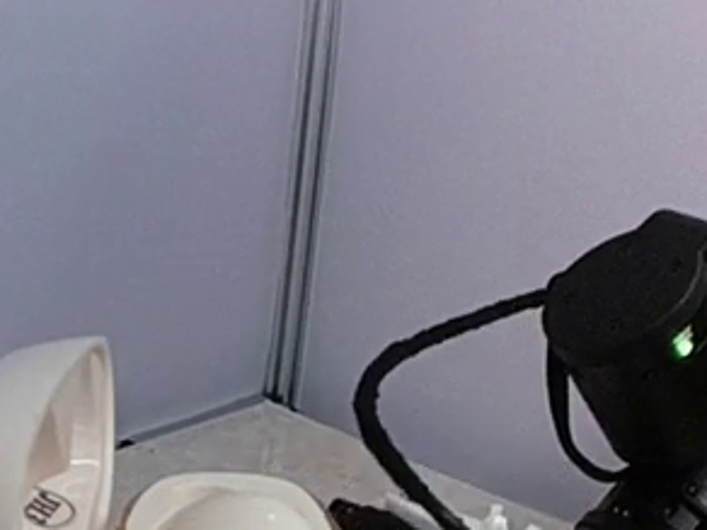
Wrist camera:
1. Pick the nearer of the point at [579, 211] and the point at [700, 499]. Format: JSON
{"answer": "point at [700, 499]"}
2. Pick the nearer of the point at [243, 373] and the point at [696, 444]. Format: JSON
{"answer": "point at [696, 444]"}
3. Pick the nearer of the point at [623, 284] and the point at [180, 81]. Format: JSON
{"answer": "point at [623, 284]"}
